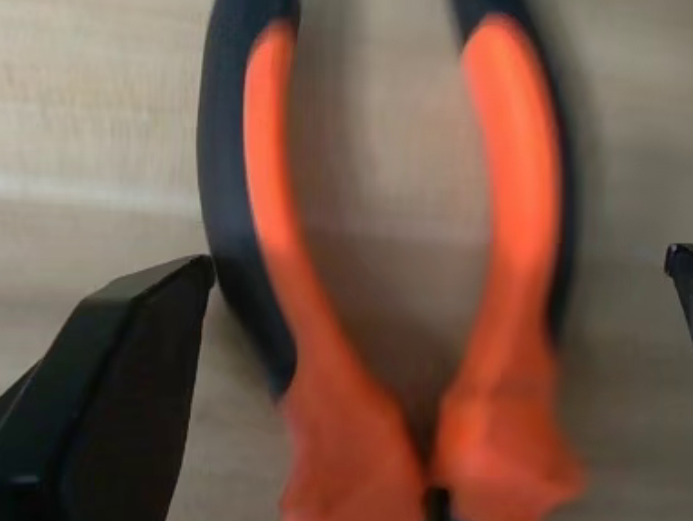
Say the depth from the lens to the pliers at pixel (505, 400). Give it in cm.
10.1
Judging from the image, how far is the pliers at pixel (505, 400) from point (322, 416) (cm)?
2.6
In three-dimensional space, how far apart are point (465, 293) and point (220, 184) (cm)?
4.3
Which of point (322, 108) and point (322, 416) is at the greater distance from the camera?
point (322, 108)
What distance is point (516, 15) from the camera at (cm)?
11.8
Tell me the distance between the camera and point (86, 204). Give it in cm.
11.6
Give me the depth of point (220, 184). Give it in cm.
10.6
